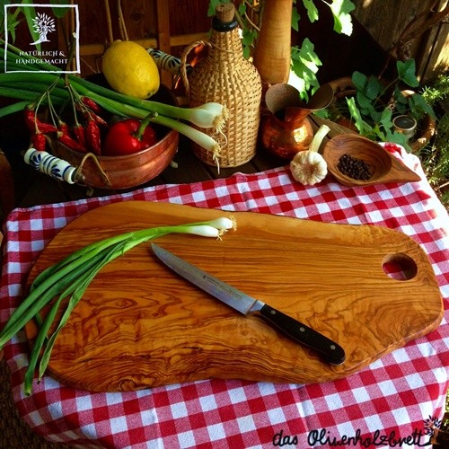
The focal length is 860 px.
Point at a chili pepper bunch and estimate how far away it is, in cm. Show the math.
Location: (63, 130)
Endpoints: (25, 122), (106, 127)
Apparent size = √((106 - 25)² + (127 - 122)²) = 81 px
Real size ≈ 12.1 cm
Distance = focal length × real size / apparent size = 860 × 12.1 / 81 = 128.5 cm
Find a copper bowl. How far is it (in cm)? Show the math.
Location: (127, 162)
Endpoints: (81, 177), (178, 137)
Apparent size = √((178 - 81)² + (177 - 137)²) = 105 px
Real size ≈ 15.8 cm
Distance = focal length × real size / apparent size = 860 × 15.8 / 105 = 129.4 cm
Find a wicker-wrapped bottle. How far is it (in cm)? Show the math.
Location: (226, 90)
Endpoints: (219, 5), (233, 165)
Apparent size = √((233 - 219)² + (165 - 5)²) = 161 px
Real size ≈ 24.2 cm
Distance = focal length × real size / apparent size = 860 × 24.2 / 161 = 129.3 cm
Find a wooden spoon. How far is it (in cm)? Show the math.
Location: (369, 156)
Endpoints: (324, 147), (420, 179)
Apparent size = √((420 - 324)² + (179 - 147)²) = 101 px
Real size ≈ 16.1 cm
Distance = focal length × real size / apparent size = 860 × 16.1 / 101 = 137.1 cm
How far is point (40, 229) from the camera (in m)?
1.294
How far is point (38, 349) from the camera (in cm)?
111.2
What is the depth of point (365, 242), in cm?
123.5
